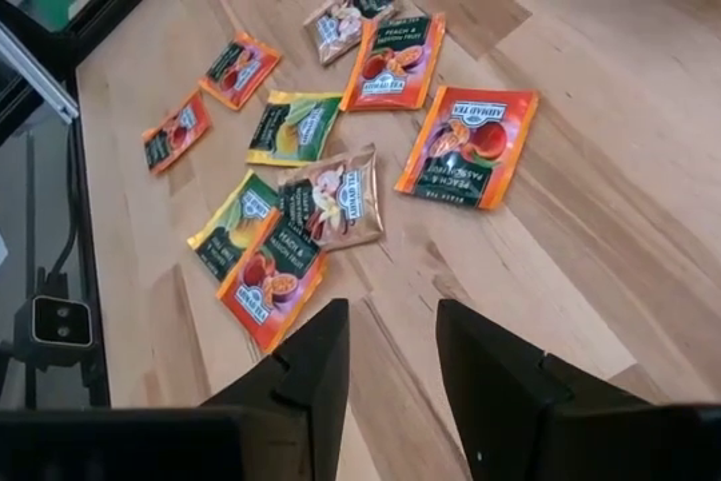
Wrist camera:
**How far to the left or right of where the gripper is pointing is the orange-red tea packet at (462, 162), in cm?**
4.9cm to the right

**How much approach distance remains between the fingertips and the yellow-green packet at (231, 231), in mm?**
210mm

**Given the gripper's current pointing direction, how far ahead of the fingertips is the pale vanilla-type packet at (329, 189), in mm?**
188mm

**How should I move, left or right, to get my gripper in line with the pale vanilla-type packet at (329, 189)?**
left

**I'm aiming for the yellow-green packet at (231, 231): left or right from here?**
left

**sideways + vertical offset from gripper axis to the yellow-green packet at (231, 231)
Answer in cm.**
10.6cm to the left; 5.1cm down

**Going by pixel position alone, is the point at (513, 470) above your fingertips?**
no

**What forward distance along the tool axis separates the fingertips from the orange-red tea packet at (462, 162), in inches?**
6.2in

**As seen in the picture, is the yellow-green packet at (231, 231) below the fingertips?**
no

